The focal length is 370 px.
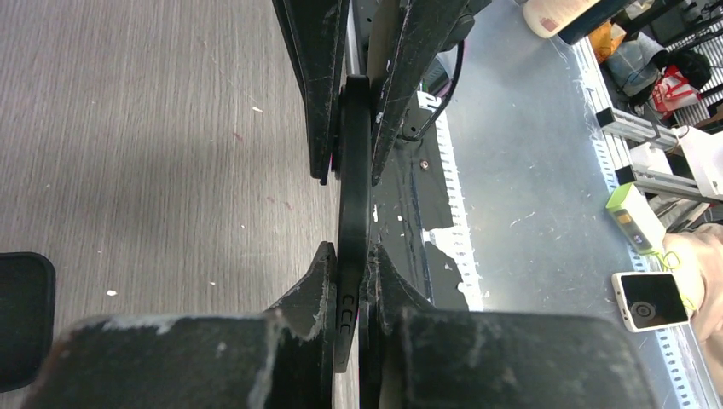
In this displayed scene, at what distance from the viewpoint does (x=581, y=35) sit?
689 millimetres

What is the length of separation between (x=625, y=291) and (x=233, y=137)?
0.540 m

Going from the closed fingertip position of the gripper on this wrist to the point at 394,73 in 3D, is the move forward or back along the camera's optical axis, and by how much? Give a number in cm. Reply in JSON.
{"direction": "back", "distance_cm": 4.6}

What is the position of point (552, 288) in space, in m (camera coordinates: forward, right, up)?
(0.448, 0.234, -0.102)

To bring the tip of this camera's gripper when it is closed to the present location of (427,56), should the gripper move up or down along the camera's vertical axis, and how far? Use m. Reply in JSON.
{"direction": "up", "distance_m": 0.059}

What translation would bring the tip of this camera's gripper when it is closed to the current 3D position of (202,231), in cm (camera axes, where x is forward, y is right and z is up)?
(12.8, -11.7, -0.1)

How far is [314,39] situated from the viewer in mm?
95

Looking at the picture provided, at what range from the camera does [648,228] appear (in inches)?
22.16

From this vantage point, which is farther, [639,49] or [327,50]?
[639,49]

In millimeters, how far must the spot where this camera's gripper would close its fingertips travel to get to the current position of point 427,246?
237

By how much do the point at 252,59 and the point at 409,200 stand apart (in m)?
0.208

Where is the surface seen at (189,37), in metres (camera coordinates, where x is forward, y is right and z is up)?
(0.325, -0.153, 0.149)

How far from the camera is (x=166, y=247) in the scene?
26.2 cm

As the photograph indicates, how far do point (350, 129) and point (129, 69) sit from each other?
0.273 metres

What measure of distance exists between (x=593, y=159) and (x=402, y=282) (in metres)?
0.640

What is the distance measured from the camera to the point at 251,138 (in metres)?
0.322

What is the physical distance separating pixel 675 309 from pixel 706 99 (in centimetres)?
323.6

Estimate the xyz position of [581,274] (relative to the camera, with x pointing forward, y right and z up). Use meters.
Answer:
(0.486, 0.291, -0.092)

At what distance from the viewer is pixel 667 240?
63.2cm

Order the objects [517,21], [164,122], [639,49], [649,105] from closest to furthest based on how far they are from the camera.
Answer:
[164,122] → [517,21] → [639,49] → [649,105]

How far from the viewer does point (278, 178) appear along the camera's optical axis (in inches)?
12.70

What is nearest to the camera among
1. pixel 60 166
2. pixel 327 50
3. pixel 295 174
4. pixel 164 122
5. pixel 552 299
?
pixel 327 50

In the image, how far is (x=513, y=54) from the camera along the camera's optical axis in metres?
0.596

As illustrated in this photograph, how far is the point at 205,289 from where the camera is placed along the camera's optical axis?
0.265 meters

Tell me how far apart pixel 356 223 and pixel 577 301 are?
480 millimetres

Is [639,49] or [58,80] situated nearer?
[58,80]

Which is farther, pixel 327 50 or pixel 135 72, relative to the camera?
pixel 135 72
